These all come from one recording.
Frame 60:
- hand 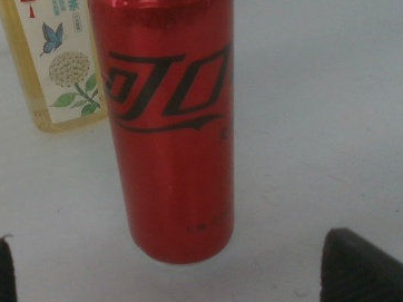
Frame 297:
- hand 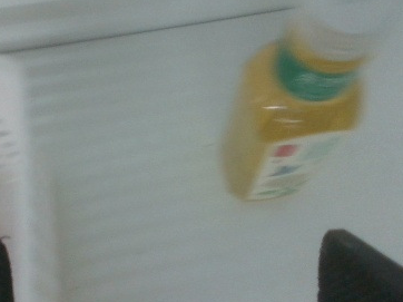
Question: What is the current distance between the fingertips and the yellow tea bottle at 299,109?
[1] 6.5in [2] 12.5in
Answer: 1

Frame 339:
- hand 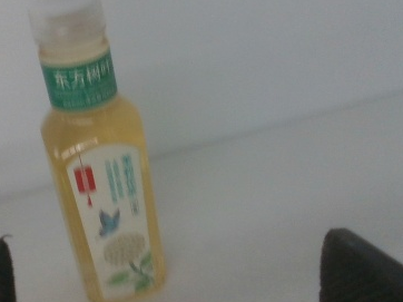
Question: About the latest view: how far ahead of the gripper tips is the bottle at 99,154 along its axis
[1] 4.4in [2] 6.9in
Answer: 2

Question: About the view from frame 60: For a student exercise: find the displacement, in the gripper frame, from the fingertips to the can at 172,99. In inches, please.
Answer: 0.2in to the right / 0.7in up / 3.4in forward

